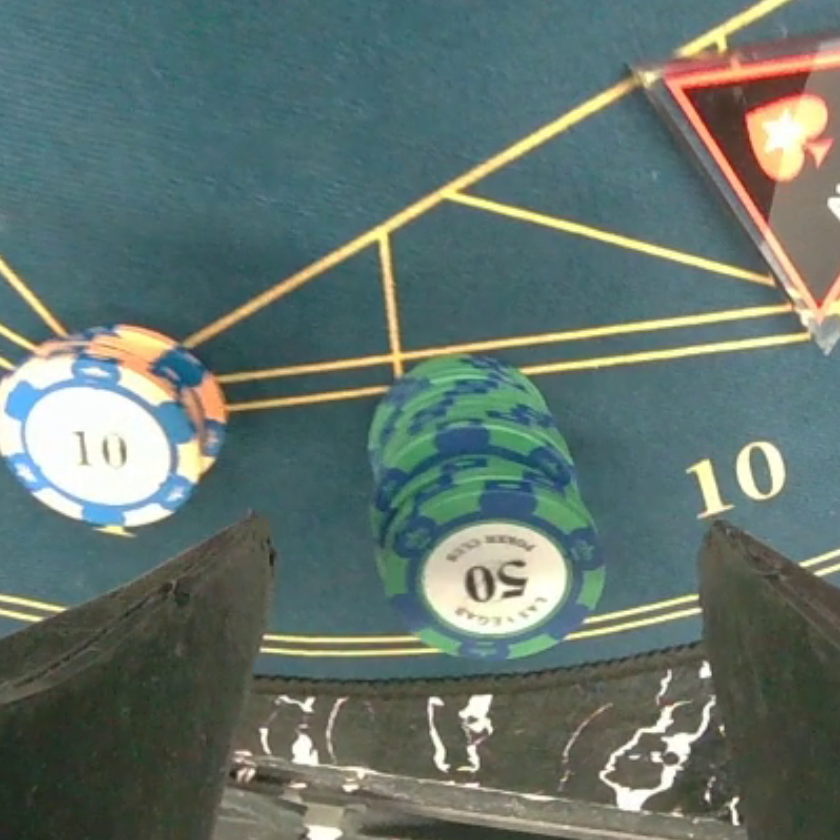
Input: Give the along-axis distance from the fingertip plane to the blue-orange chip at (100, 447). (in m)
Output: 0.024 metres
Input: Is it a move to the right to line the TCP up with the blue-orange chip at (100, 447)? Reply YES or NO.
Output: NO
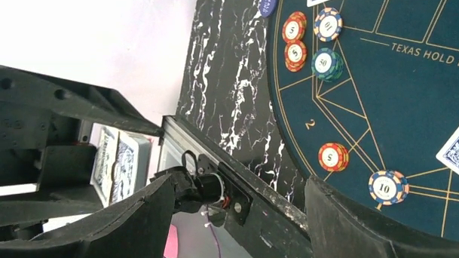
Input: Give the along-axis distance from the fingertip plane to the blue disc. (in m)
Output: 0.430 metres
Input: Is it a move to the right to line the TCP up with the blue disc? Reply YES or NO.
Output: YES
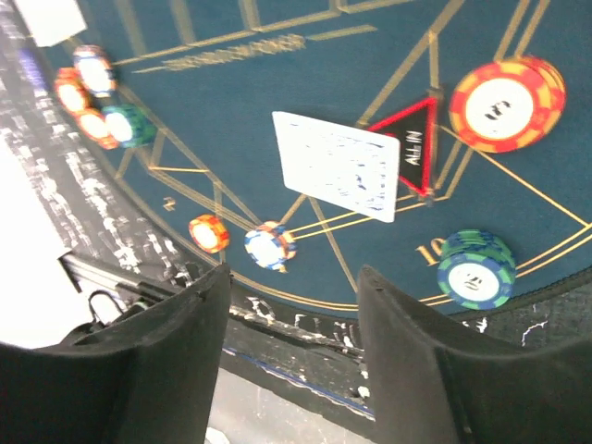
Input: Give the along-axis distance from the fingertip plane to the red triangle marker at (413, 148). (in m)
Output: 0.086 metres
Input: Is it a move to the right to line the TCP up with the teal chip at (476, 268)? Reply YES or NO.
Output: YES
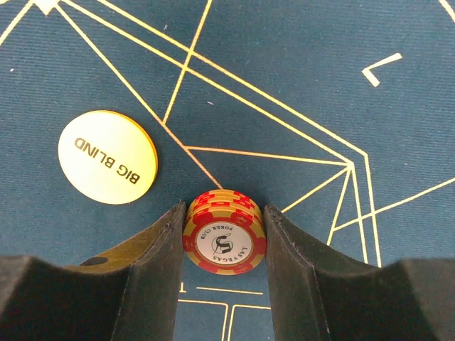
Input: Give the along-axis distance from the fingertip plane to the yellow BIG BLIND disc at (107, 157). (in m)
Output: 0.011 metres
Input: Is it a move to the right to line the TCP up with the yellow BIG BLIND disc at (107, 157)? Reply YES or NO.
Output: NO
